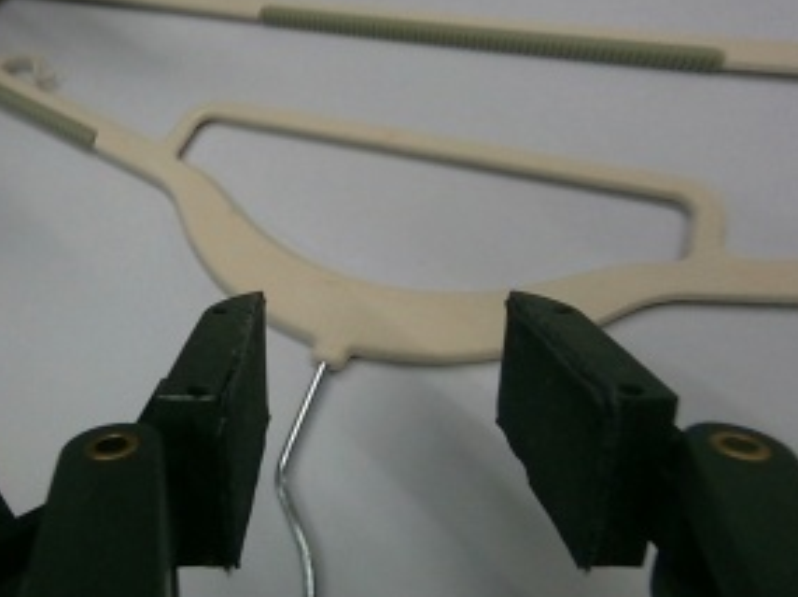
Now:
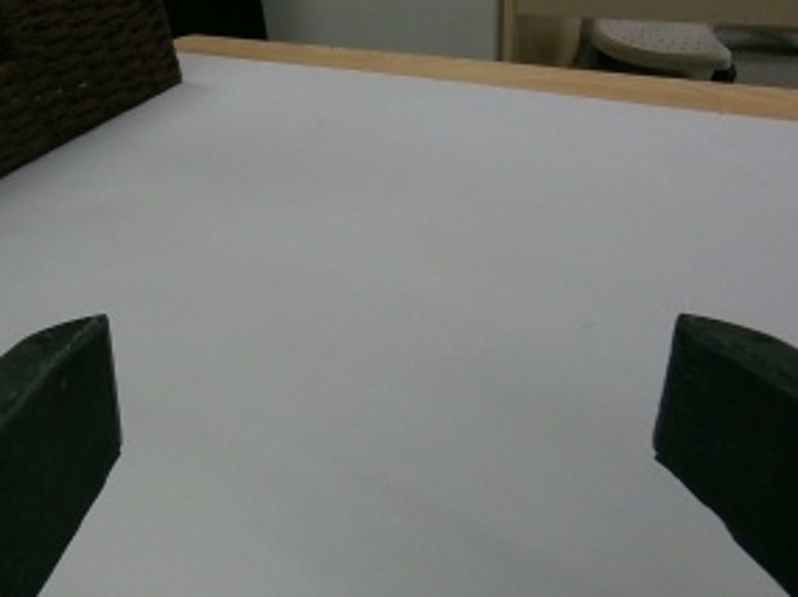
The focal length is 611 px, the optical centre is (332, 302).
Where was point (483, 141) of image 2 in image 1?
out of view
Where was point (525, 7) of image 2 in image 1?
out of view
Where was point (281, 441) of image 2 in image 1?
[732, 233]
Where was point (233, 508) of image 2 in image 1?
[673, 330]
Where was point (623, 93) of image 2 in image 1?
out of view
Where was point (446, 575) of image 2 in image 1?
out of view
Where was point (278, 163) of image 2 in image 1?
out of view
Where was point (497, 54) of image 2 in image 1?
out of view
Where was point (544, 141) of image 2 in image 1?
out of view
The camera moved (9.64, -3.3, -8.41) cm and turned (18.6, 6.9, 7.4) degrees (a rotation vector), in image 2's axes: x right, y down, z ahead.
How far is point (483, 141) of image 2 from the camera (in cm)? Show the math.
Match in image 1: out of view, so can't triangulate
Depth by eye ~ 39.4 cm
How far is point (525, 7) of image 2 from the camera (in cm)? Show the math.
Match in image 1: out of view, so can't triangulate
Depth by eye ~ 141.3 cm
